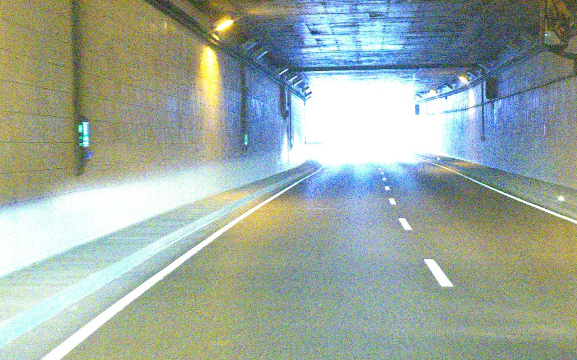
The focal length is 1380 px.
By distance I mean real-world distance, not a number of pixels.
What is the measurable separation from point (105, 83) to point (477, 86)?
53372mm

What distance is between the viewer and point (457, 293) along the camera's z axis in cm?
1346

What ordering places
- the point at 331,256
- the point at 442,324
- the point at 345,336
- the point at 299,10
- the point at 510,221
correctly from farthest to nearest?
the point at 299,10 → the point at 510,221 → the point at 331,256 → the point at 442,324 → the point at 345,336

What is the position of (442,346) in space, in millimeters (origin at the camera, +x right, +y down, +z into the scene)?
(1128, 1218, 10117)

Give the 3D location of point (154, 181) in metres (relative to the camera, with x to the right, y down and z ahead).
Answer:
(-2.18, 0.02, 22.54)

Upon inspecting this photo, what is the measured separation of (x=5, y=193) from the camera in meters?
12.9

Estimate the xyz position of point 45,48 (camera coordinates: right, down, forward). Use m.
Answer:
(-2.61, -1.40, 14.74)

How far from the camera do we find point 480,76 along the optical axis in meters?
67.9

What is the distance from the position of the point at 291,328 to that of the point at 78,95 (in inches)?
257

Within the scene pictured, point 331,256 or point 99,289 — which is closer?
point 99,289

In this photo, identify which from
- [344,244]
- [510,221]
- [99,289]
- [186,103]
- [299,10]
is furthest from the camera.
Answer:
[299,10]

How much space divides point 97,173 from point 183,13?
867cm

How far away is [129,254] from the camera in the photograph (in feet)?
53.4

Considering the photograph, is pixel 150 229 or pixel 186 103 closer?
pixel 150 229

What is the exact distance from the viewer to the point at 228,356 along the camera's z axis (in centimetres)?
960

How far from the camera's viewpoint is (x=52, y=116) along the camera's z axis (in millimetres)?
14988

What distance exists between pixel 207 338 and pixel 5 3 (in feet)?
14.2

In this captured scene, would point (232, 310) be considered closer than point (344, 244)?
Yes

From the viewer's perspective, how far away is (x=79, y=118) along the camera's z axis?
1647cm

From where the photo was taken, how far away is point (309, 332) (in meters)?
10.8

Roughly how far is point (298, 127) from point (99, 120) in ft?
151

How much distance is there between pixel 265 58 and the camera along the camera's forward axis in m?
46.0

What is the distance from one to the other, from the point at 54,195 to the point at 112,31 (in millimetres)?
4497
